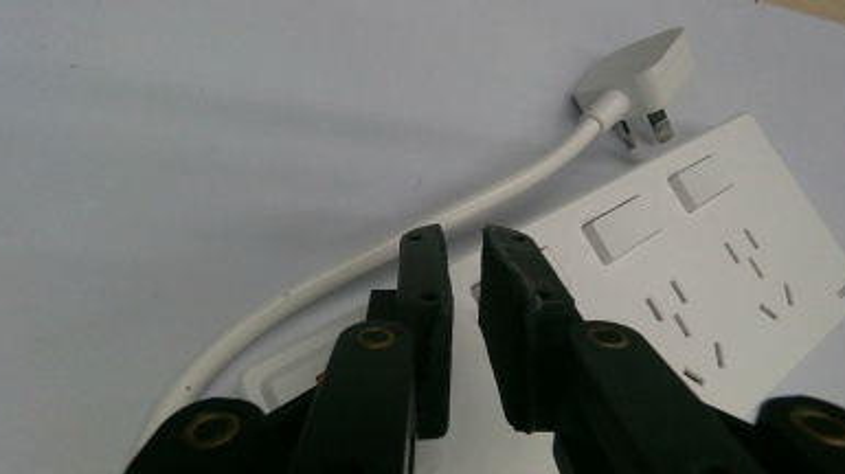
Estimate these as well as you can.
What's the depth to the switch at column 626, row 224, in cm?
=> About 15.1 cm
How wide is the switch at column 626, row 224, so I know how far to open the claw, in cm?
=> About 1.4 cm
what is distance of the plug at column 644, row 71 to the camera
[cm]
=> About 16.3 cm
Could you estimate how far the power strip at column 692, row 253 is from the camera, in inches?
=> About 6.2 in
